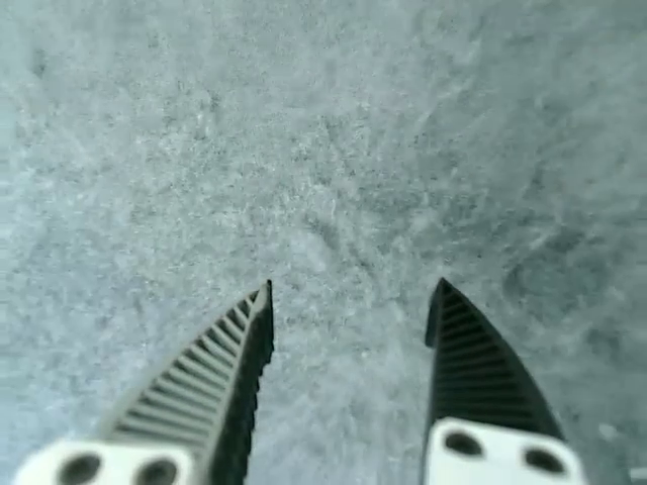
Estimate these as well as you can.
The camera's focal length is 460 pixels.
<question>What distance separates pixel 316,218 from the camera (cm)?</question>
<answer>Approximately 20.3 cm.</answer>
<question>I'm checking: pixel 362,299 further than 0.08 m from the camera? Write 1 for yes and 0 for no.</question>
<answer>1</answer>
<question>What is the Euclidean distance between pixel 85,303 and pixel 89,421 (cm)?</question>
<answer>Somewhere around 5.7 cm.</answer>
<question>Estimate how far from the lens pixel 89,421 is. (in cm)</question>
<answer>Estimated at 22.1 cm.</answer>
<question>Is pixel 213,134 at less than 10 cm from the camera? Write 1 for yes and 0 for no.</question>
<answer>0</answer>
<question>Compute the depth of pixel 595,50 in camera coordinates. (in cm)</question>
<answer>About 18.7 cm.</answer>
